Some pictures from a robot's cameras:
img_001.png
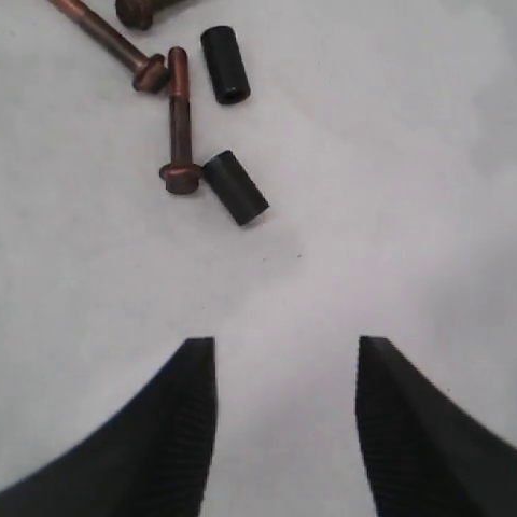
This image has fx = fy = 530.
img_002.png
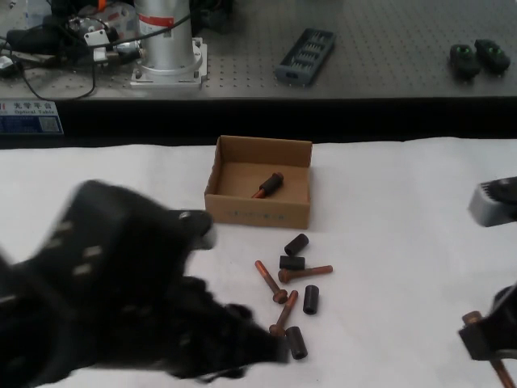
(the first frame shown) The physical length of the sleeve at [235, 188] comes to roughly 3.5 cm.
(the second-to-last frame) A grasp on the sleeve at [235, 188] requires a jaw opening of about 1.8 cm.
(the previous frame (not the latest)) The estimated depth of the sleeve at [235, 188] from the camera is 25.7 cm.
